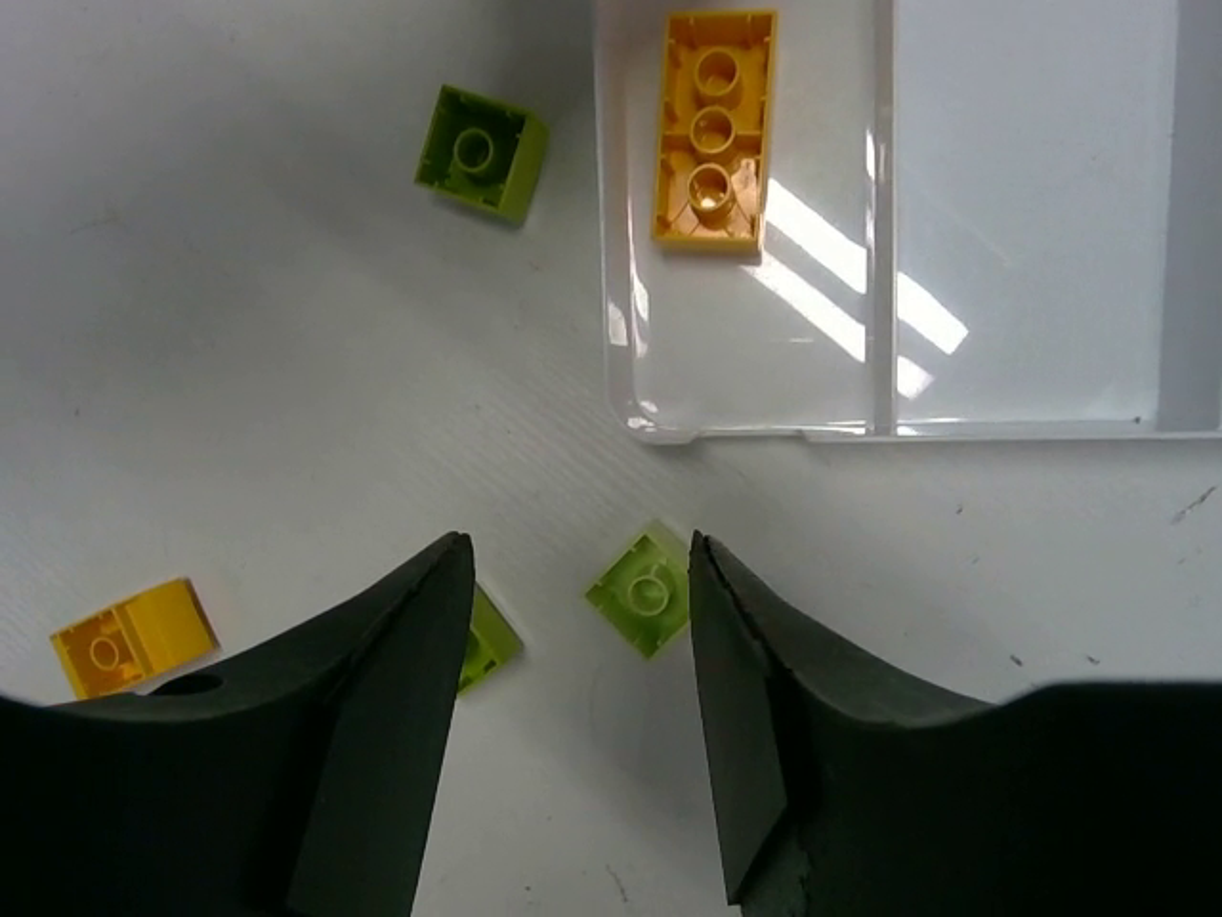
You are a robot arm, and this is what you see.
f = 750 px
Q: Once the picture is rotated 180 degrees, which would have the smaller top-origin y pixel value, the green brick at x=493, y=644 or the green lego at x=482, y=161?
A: the green brick
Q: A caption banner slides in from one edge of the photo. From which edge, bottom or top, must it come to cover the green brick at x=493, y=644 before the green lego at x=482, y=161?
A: bottom
